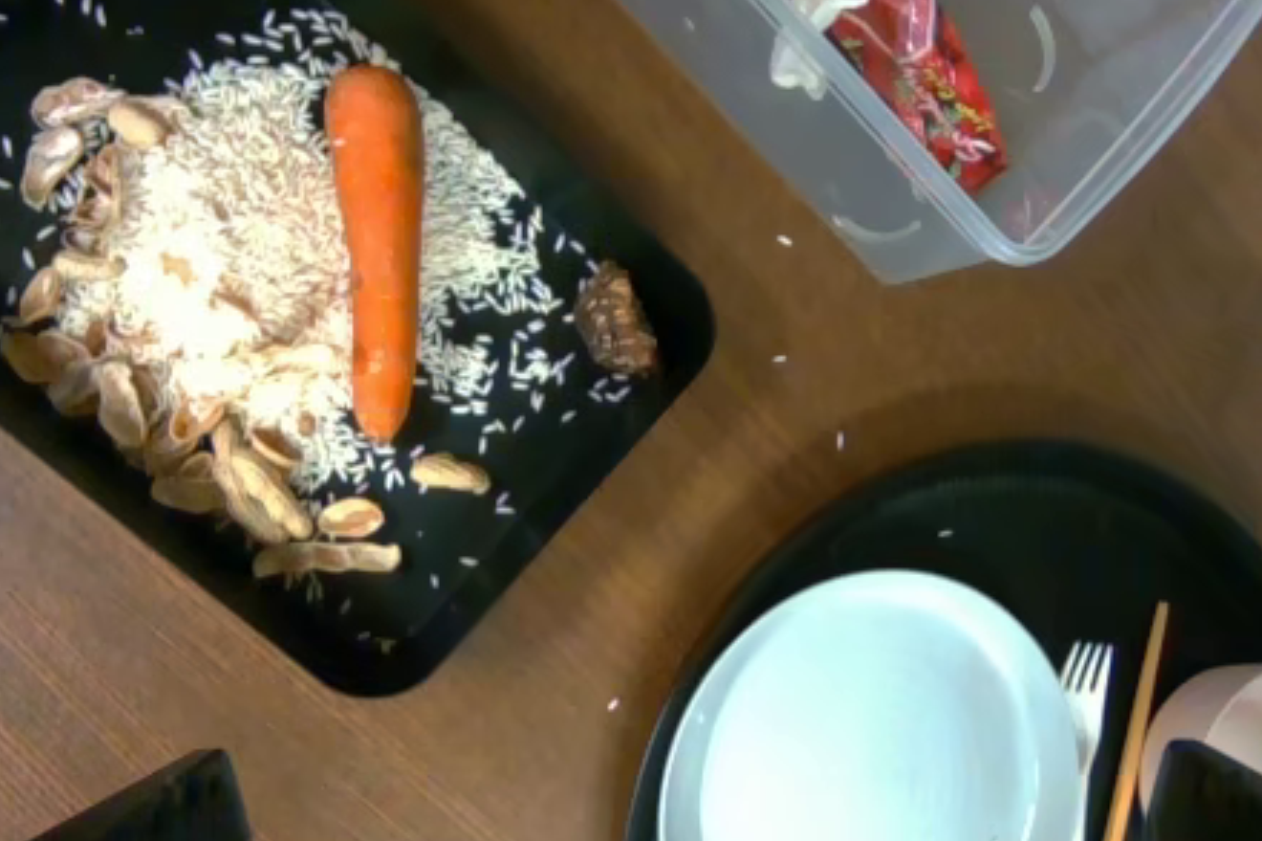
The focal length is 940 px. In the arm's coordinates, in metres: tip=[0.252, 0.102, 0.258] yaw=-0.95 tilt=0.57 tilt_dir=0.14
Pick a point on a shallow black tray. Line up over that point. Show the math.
Shallow black tray: pixel (529, 509)
Going straight down, the gripper lands at: (504, 583)
Error right in the image: about 0.009 m
Error up in the image: about 0.028 m
Image right, in the arm's axes = (cos(yaw), sin(yaw)) = (cos(-0.95), sin(-0.95)) = (0.582, -0.813)
Image up, in the arm's axes = (-sin(yaw), cos(yaw)) = (0.813, 0.582)
Move = error right * image right + error up * image up = 0.009 * (0.582, -0.813) + 0.028 * (0.813, 0.582) = (0.028, 0.009) m
Goal = tip + move = (0.252, 0.102) + (0.028, 0.009) = (0.280, 0.111) m
Length of the move = sqrt(0.028^2 + 0.009^2) = 0.029 m
Lined up to begin with (within 0.02 m)? 0.029 >= 0.02, so no
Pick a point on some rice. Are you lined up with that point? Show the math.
Rice: pixel (187, 236)
Going straight down, the gripper lands at: (504, 583)
Error right in the image: about -0.107 m
Error up in the image: about 0.118 m
Image right, in the arm's axes = (cos(yaw), sin(yaw)) = (cos(-0.95), sin(-0.95)) = (0.582, -0.813)
Image up, in the arm's axes = (-sin(yaw), cos(yaw)) = (0.813, 0.582)
Move = error right * image right + error up * image up = -0.107 * (0.582, -0.813) + 0.118 * (0.813, 0.582) = (0.034, 0.156) m
Goal = tip + move = (0.252, 0.102) + (0.034, 0.156) = (0.286, 0.258) m
Length of the move = sqrt(0.034^2 + 0.156^2) = 0.160 m
Lined up (within 0.02 m)? 0.160 >= 0.02, so no
